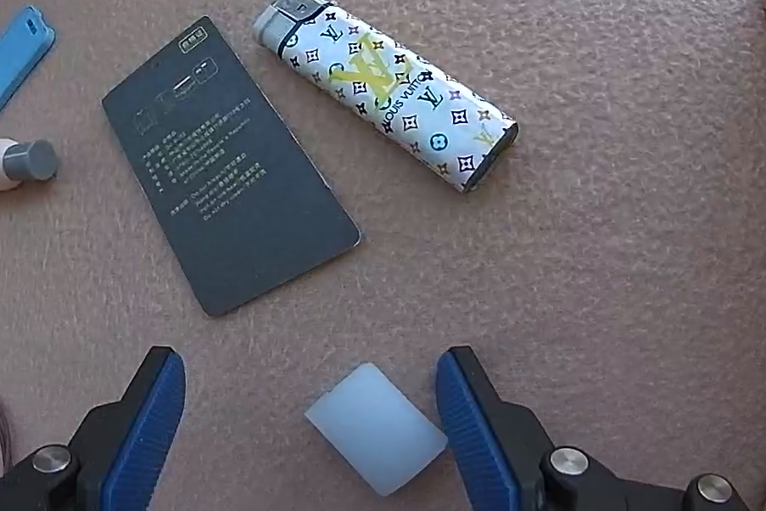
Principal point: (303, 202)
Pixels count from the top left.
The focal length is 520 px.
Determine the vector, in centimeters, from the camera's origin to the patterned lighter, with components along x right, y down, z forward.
(2.0, -3.5, 13.2)
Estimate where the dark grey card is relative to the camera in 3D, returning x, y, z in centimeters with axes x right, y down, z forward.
(-2.3, -1.8, 15.4)
